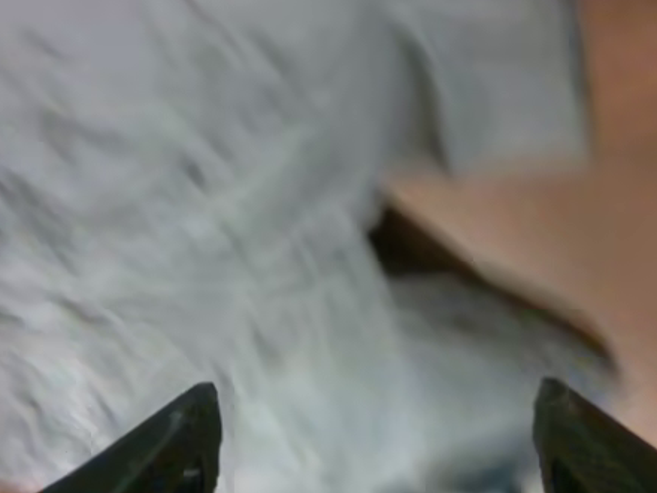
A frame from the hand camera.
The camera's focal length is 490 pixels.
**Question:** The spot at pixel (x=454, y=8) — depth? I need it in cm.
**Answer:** The spot at pixel (x=454, y=8) is at a depth of 26.9 centimetres.

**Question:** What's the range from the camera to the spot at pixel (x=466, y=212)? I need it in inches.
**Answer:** In this image, the depth of the spot at pixel (x=466, y=212) is roughly 11.3 inches.

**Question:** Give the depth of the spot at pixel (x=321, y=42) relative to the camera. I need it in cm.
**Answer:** The spot at pixel (x=321, y=42) is at a depth of 30.2 centimetres.

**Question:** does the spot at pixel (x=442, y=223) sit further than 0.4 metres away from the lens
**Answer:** no

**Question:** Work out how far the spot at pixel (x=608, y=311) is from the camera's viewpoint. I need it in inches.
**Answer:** The spot at pixel (x=608, y=311) lies at roughly 10.5 inches from the camera.

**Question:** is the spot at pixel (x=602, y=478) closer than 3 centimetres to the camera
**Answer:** no

